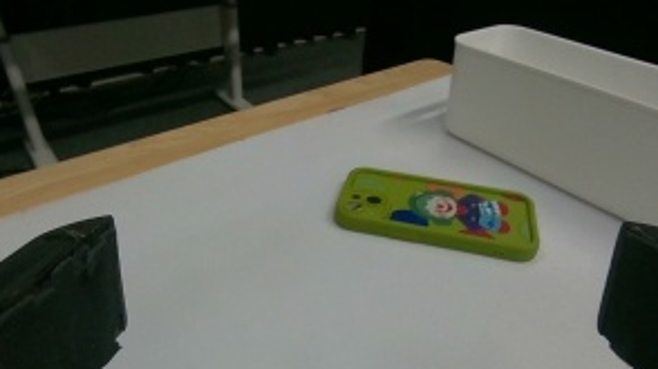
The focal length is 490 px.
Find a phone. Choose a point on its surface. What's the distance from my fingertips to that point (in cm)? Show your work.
Where the fingertips would meet: pixel (357, 252), depth ≈ 11.4 cm
Phone: pixel (419, 209), depth ≈ 37.6 cm
Ahead = object depth - fingertip depth = 37.6 - 11.4 = 26.2 cm
Right of the fingertips ≈ 7.1 cm
Down from the fingertips ≈ -1.6 cm
Distance = √(ahead² + right² + down²) = √(26.2² + 7.1² + (-1.6)²) = 27.2 cm
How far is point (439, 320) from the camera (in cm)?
30.0
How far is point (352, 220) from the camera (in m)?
0.36
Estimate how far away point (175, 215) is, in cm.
37.5
